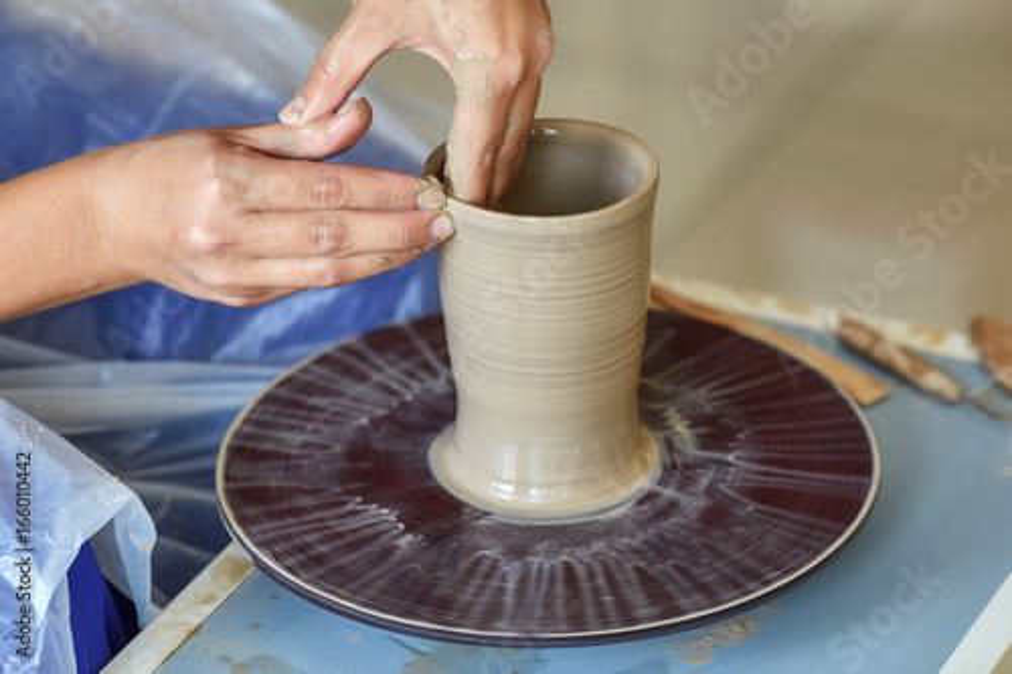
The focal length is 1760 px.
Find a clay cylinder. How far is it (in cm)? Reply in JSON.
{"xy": [551, 330], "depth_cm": 75.4}
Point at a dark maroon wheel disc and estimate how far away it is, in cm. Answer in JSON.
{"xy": [577, 575], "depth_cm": 74.1}
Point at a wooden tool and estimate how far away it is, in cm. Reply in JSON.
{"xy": [782, 341], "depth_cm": 97.8}
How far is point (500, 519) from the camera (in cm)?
78.5
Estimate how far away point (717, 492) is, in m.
0.80
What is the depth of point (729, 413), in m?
0.85
